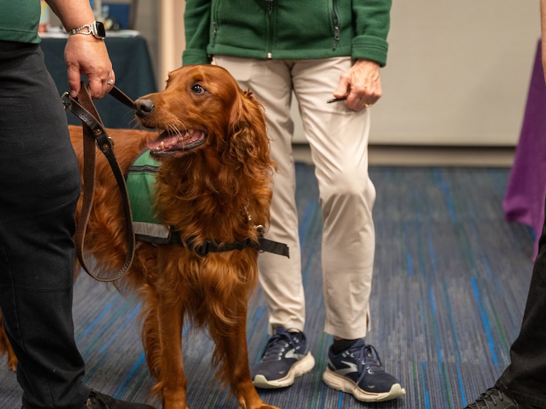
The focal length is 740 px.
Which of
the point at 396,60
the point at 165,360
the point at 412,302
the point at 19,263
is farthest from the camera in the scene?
the point at 396,60

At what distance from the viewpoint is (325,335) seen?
2.49 meters

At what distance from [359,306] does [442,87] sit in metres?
3.41

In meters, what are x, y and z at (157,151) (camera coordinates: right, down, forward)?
(-0.26, -0.12, 1.69)

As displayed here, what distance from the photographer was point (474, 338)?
8.12 ft

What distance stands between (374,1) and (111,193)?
865 mm

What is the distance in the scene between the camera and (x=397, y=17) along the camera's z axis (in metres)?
5.04

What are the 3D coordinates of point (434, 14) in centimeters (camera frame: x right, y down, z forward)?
(111, -131, 500)

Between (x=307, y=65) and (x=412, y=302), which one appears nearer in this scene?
(x=307, y=65)

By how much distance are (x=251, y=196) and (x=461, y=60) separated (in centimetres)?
365

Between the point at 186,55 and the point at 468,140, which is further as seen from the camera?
the point at 468,140

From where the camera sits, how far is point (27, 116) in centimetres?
146

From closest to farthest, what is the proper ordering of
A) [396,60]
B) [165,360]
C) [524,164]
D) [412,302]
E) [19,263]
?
[19,263], [165,360], [412,302], [524,164], [396,60]

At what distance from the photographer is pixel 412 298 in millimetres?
2862

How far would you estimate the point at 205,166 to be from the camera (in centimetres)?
175

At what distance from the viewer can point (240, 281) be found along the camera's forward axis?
1848mm

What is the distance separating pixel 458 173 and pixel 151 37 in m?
2.36

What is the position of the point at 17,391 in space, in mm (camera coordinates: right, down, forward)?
(-719, 528, 2116)

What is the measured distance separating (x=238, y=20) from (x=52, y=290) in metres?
0.88

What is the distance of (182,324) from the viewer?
190cm

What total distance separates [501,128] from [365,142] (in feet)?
11.3

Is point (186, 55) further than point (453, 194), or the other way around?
point (453, 194)

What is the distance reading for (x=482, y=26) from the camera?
4.98m
